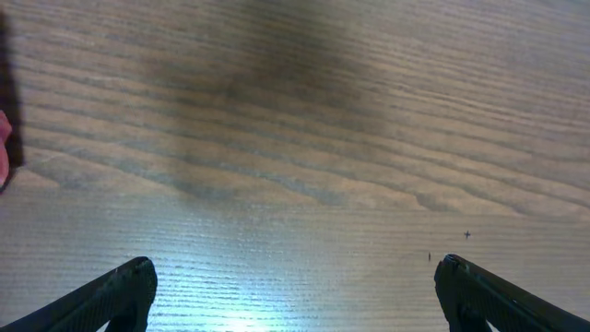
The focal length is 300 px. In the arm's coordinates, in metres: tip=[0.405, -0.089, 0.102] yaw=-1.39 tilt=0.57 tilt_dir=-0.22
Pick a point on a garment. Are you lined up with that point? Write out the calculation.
Garment: at (5, 125)
Going straight down, the gripper lands at: (255, 225)
Offset right in the picture ~ -0.140 m
Offset up in the picture ~ 0.057 m
Picture right, in the arm's axes = (cos(yaw), sin(yaw)) = (cos(-1.39), sin(-1.39)) = (0.180, -0.984)
Picture up, in the arm's axes = (-sin(yaw), cos(yaw)) = (0.984, 0.180)
Move = offset right * picture right + offset up * picture up = -0.140 * (0.180, -0.984) + 0.057 * (0.984, 0.180) = (0.031, 0.148) m
Target = tip + move = (0.405, -0.089) + (0.031, 0.148) = (0.436, 0.059) m
Distance to move = sqrt(0.031**2 + 0.148**2) = 0.151 m
Lined up (within 0.02 m)? 0.151 >= 0.02, so no
